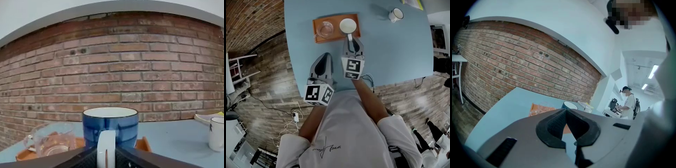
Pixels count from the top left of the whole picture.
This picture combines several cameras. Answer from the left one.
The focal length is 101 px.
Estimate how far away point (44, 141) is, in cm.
15.5
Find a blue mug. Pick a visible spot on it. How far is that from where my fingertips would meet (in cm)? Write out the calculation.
Where the fingertips would meet: at (99, 144), depth ≈ 10.7 cm
Blue mug: at (110, 124), depth ≈ 11.3 cm
Forward = object depth - fingertip depth = 11.3 - 10.7 = 0.6 cm
Right of the fingertips ≈ 1.2 cm
Down from the fingertips ≈ -2.2 cm
Straight-line distance = √(forward² + right² + down²) = √(0.6² + 1.2² + (-2.2)²) = 2.6 cm
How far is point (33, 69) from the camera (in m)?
0.628
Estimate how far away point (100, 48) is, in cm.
55.7
